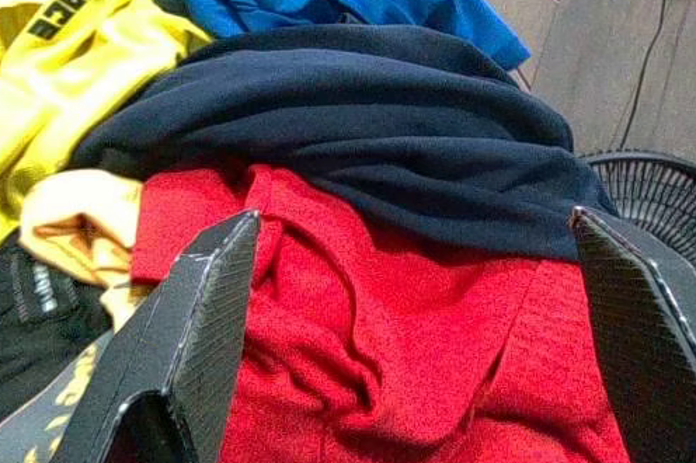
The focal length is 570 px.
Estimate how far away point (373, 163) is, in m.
0.305
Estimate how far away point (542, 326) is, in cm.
26.3
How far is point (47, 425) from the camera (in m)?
0.177
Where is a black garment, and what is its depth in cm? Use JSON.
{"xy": [24, 319], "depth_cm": 22.9}
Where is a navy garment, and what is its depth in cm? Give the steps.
Pixel: (396, 117)
Edge pixels: (159, 80), (587, 166)
Span in pixels = √((587 − 159)² + (166 − 80)²) = 437 px
Actual span ≈ 26.3 cm
Depth = focal length × actual span / span in pixels = 570 × 26.3 / 437 = 34.3 cm
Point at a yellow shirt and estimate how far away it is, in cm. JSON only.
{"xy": [80, 38], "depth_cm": 36.2}
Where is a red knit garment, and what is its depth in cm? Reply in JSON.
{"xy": [411, 362], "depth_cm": 23.3}
